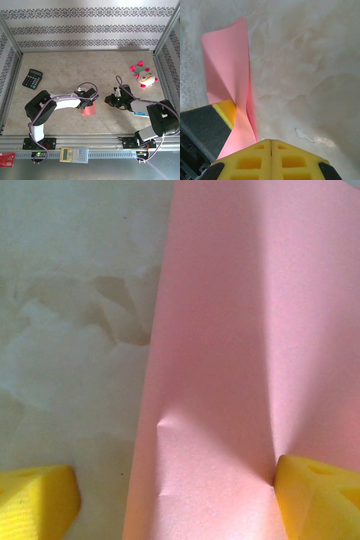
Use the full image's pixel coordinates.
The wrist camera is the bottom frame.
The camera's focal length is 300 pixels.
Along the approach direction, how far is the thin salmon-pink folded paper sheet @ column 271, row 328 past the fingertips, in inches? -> I'd say 0.6 inches.
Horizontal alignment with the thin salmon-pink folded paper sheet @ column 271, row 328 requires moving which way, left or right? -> Should be right.
